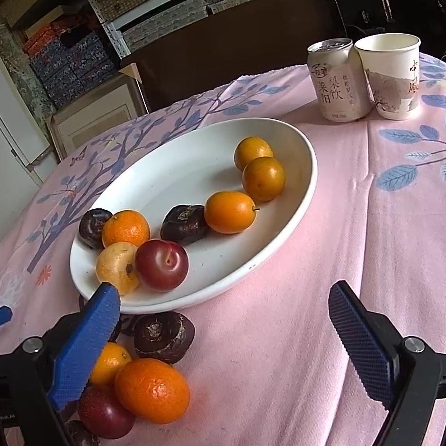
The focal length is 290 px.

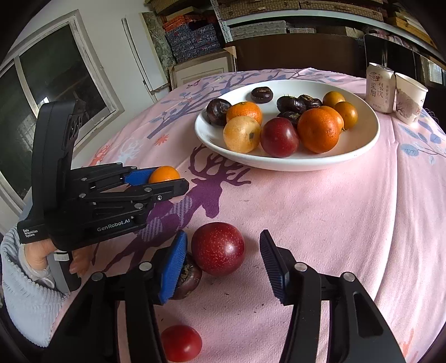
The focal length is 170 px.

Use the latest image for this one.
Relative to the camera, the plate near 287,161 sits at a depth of 125 millimetres.
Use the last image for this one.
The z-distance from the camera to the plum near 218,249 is 103 millimetres.
